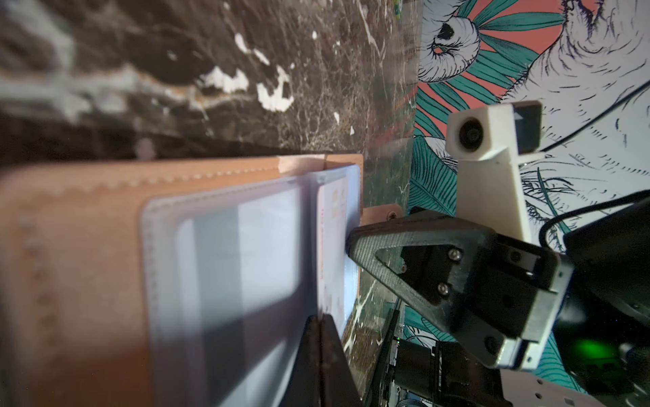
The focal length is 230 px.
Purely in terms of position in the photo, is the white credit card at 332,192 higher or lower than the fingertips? higher
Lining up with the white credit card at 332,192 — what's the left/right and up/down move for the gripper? right by 8 mm and up by 40 mm
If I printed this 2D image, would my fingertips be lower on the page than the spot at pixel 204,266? yes
